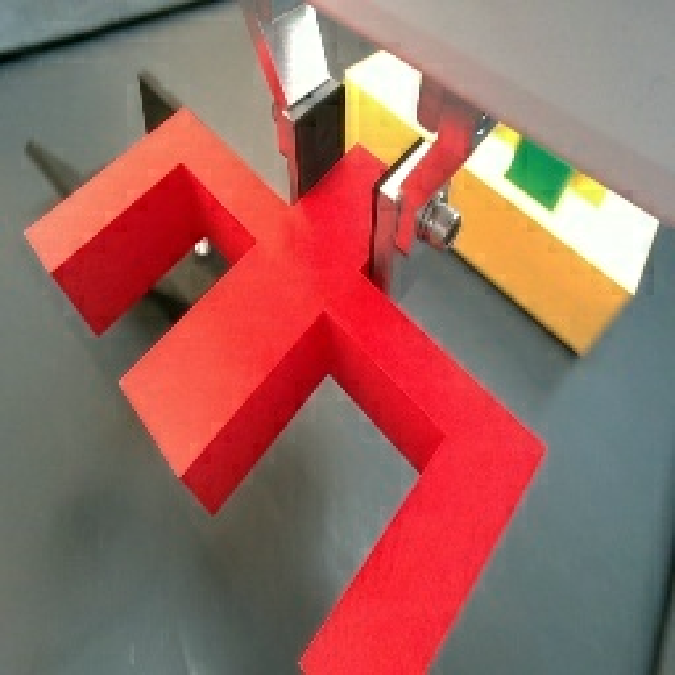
The camera is separated from point x=80, y=307 by 15.7 cm.
As for point x=544, y=507 and point x=30, y=201, the farther away is point x=30, y=201.
The depth of point x=201, y=246 is 26.4 cm.
In camera coordinates, point x=560, y=304 has a depth of 28.2 cm.
Point x=32, y=204 sits 27.8 cm from the camera.
The 3D distance between point x=544, y=507 and point x=80, y=307 comes to 24.4 cm.
Along the camera's viewing axis, point x=576, y=40 is 5.7 cm out.
The 3D distance between point x=201, y=246 and point x=32, y=204 comes to 12.3 cm.
